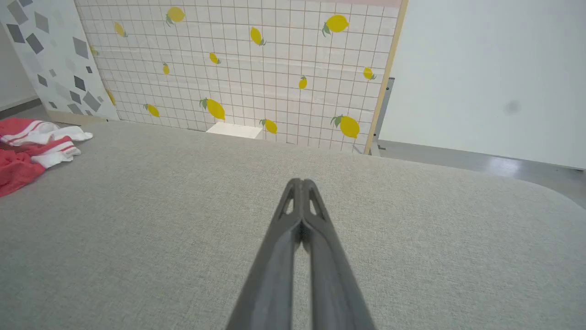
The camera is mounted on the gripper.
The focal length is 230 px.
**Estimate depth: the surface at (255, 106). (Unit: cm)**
96 centimeters

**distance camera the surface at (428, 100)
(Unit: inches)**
38 inches

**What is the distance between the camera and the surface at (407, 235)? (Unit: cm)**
27 centimeters

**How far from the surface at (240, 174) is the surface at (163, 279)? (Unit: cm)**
17 centimeters

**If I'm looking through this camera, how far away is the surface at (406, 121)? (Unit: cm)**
103 centimeters

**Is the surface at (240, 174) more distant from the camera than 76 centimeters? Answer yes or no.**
no

